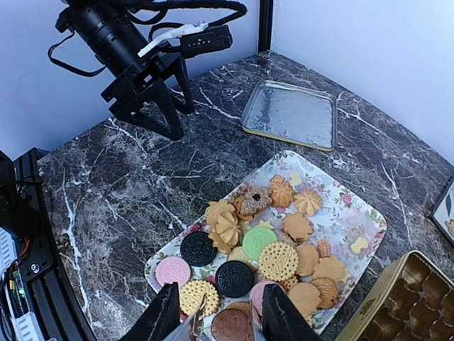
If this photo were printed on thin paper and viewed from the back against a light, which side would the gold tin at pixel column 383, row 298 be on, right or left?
left
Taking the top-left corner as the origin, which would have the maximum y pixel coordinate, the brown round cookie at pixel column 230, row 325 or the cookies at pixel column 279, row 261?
the brown round cookie
